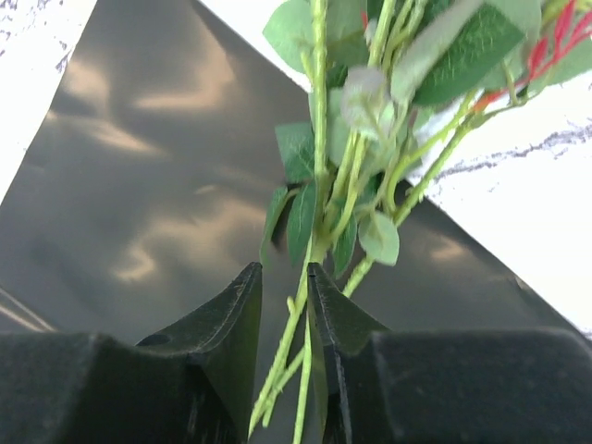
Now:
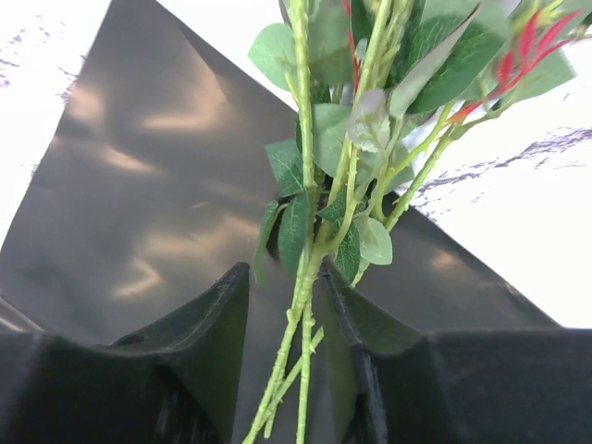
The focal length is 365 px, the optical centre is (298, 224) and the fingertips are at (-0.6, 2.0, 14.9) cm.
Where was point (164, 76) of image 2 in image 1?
[169, 50]
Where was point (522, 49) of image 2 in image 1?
[556, 35]
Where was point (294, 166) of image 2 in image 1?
[303, 150]
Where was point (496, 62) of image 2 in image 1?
[527, 48]
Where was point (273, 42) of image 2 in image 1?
[291, 20]
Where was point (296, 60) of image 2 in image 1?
[314, 40]
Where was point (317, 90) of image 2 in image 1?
[336, 72]
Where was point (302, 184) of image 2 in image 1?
[312, 171]
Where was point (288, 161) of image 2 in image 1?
[297, 145]
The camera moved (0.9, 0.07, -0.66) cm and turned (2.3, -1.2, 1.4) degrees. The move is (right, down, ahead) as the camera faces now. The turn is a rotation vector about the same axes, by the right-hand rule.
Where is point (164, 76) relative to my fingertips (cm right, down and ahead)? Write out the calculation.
Match in image 1: (169, 50)
Lens distortion: small
Corrected for the turn = (169, 50) rotated by (-2.3, 1.2, -1.4) degrees = (176, 72)
Shift in x = 176 − 164 = 12 px
Pixels from centre = 176 − 298 = -122 px
Depth = (focal length × move right − pixels from centre × move ahead) / shift = (365 × 0.9 − (-122) × (-0.66)) / 12 = (328.5 − 80.52) / 12 = 247.98 / 12 = 20.7 cm
Right of the camera = (x − centre x) × depth / focal length = (164 − 298) × 20.7 / 365 = -7.6 cm
Down from the camera = (y − centre y) × depth / focal length = (76 − 224) × 20.7 / 365 = -8.4 cm
Offset = (right, down, depth) − fingertips = (-7.6, -8.4, 20.7) − (-0.6, 2.0, 14.9) = (-7.0, -10.4, 5.8) cm
Between the fingers? no
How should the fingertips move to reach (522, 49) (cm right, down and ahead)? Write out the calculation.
Match in image 1: (556, 35)
Lens distortion: small
Corrected for the turn = (556, 35) rotated by (-2.3, 1.2, -1.4) degrees = (558, 44)
Shift in x = 558 − 522 = 36 px
Pixels from centre = 558 − 298 = 260 px
Depth = (focal length × move right − pixels from centre × move ahead) / shift = (365 × 0.9 − 260 × (-0.66)) / 36 = (328.5 − (-171.6)) / 36 = 500.1 / 36 = 13.9 cm
Right of the camera ≈ 8.7 cm
Down from the camera ≈ -6.8 cm
Offset = (right, down, depth) − fingertips = (8.7, -6.8, 13.9) − (-0.6, 2.0, 14.9) = (9.3, -8.8, -1.0) cm
Between the fingers? no
